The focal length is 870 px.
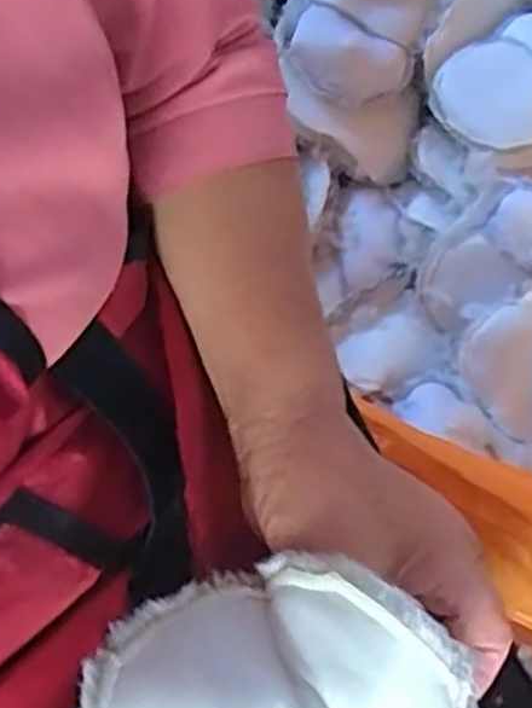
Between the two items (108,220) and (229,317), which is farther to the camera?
(229,317)

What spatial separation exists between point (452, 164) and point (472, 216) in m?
0.055

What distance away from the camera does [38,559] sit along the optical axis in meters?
0.356

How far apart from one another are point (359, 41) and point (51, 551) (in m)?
0.602

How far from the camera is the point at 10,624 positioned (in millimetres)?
351

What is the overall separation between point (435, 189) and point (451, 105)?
0.271ft

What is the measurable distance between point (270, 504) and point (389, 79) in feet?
1.916

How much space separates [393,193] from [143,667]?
0.619 meters

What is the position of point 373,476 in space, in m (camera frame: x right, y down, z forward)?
(0.042, 0.047, 0.337)

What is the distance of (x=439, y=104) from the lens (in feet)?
2.684

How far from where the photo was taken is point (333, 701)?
0.295 m

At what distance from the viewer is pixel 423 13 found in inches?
32.46

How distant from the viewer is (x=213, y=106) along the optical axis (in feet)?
1.261

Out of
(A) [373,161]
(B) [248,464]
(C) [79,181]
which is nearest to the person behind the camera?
(C) [79,181]

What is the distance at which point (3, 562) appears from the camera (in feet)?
1.152

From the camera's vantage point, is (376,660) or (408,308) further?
(408,308)

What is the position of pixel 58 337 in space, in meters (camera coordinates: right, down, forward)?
(-0.070, -0.006, 0.306)

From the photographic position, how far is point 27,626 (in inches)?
14.02

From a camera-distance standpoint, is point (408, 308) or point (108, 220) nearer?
point (108, 220)

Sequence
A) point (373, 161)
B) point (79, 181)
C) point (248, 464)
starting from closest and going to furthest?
1. point (79, 181)
2. point (248, 464)
3. point (373, 161)

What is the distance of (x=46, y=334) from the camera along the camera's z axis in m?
0.299

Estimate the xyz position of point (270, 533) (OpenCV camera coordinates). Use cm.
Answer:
(0.2, 6.7, 33.5)

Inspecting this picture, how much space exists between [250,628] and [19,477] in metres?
0.107
